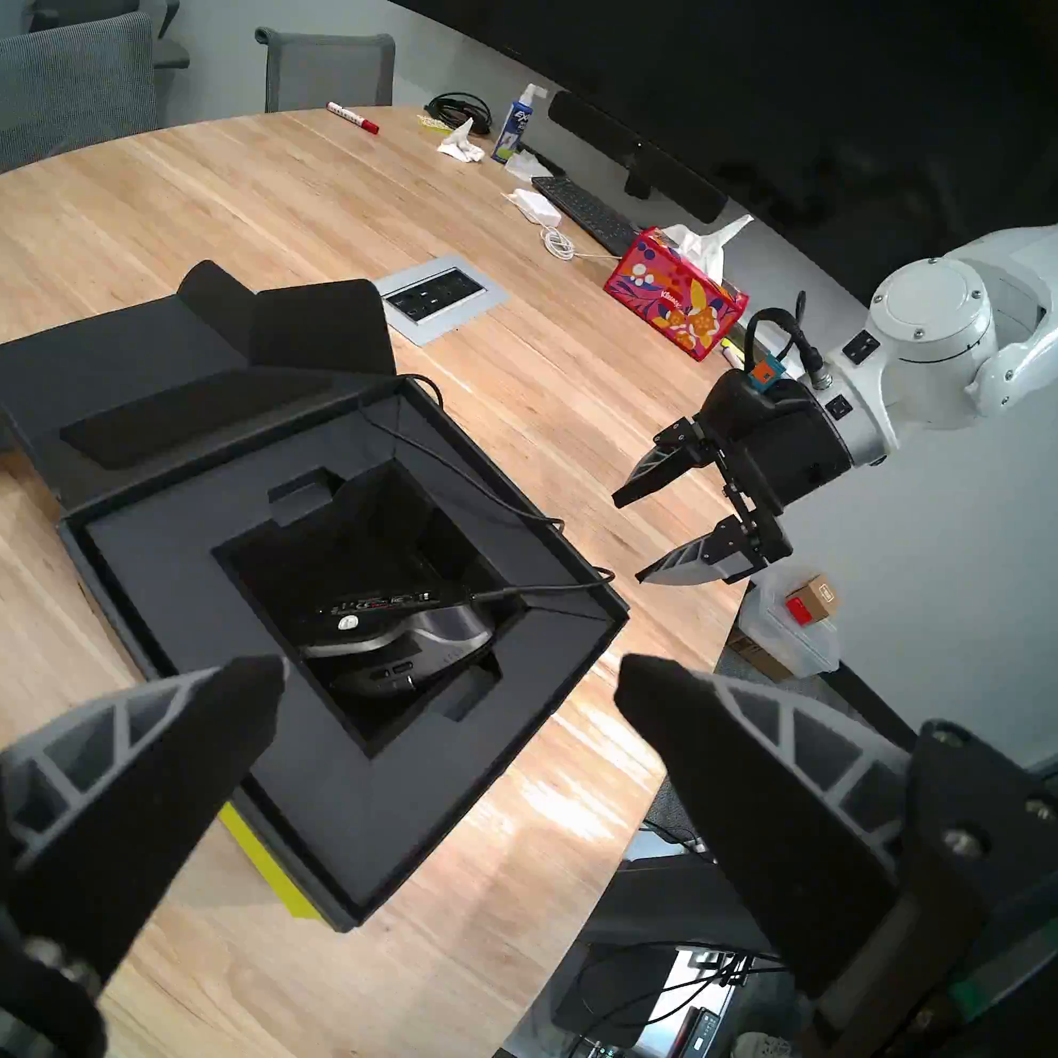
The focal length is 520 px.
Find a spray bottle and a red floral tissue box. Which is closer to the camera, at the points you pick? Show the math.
Spray bottle: pixel (520, 112), depth: about 106.5 cm
Red floral tissue box: pixel (657, 284), depth: about 88.0 cm
Depths: 88.0 < 106.5
Closer to the camera: red floral tissue box
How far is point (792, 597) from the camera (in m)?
1.511
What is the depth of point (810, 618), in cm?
146.7
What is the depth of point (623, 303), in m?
0.927
